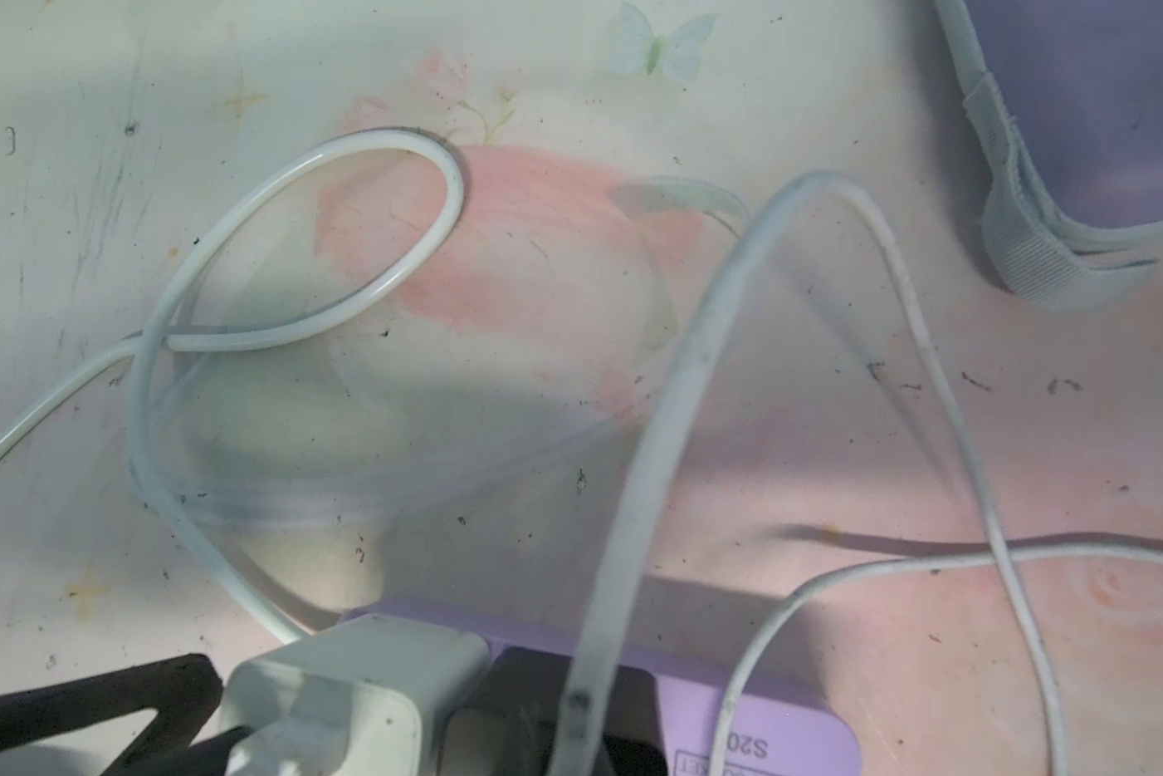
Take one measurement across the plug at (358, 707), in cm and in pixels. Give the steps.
True size ≈ 4.2 cm
Edges: (259, 656), (435, 747)
Apparent size = √((435 − 259)² + (747 − 656)²) = 198 px
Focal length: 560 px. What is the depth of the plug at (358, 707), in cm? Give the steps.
Depth = focal length × true size / apparent size = 560 × 4.2 / 198 = 11.9 cm
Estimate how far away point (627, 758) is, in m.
0.113
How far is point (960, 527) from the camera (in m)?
0.182
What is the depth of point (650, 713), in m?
0.134
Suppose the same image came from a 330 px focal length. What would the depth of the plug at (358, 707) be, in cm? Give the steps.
Depth = focal length × true size / apparent size = 330 × 4.2 / 198 = 7.0 cm
